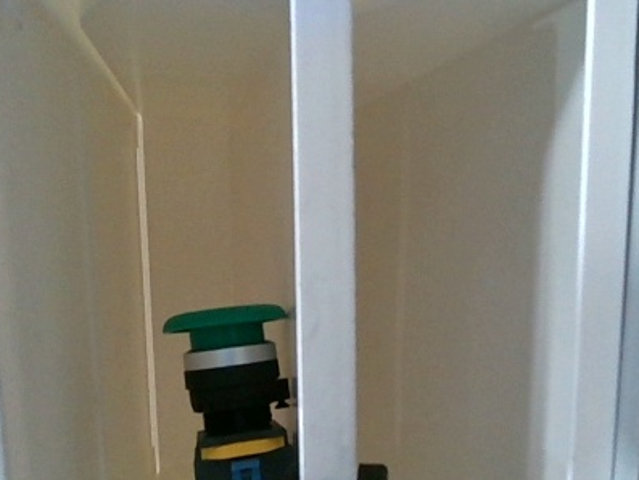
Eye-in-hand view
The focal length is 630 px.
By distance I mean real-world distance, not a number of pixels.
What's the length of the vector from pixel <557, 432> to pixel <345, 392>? It's about 64 mm.
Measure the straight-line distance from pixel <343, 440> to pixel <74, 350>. About 90 mm apart.
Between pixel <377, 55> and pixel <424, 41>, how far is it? ~22 mm
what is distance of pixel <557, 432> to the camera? 153 mm.
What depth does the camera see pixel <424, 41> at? 192 mm, roughly.
